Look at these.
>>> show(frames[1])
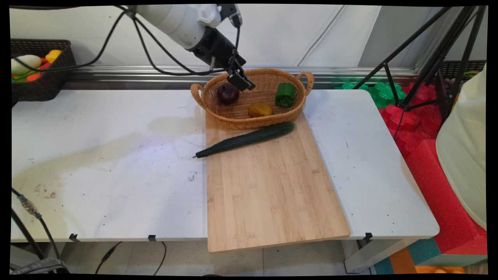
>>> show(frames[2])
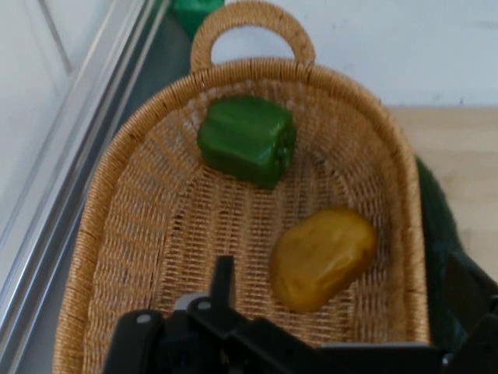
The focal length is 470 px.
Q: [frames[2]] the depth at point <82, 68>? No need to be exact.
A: Its depth is about 56 centimeters.
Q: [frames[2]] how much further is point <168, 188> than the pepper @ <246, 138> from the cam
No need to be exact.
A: 6 centimeters behind.
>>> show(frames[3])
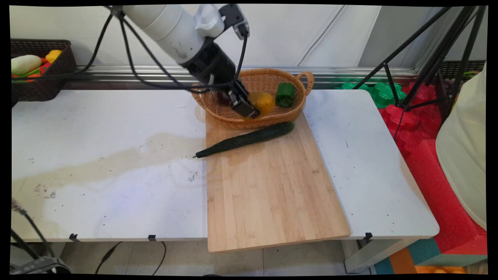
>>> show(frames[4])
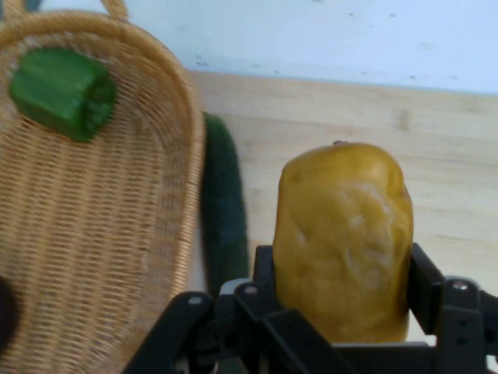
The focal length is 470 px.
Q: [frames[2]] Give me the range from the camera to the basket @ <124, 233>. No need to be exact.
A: Maybe 42 centimeters.
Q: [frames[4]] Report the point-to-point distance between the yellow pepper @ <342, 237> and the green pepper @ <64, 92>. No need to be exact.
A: approx 32 centimeters
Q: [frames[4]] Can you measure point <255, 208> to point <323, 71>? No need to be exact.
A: It comes to 16 centimeters.
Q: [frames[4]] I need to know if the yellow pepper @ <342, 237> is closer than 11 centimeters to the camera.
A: no
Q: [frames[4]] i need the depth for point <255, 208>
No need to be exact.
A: Estimated at 42 centimeters.
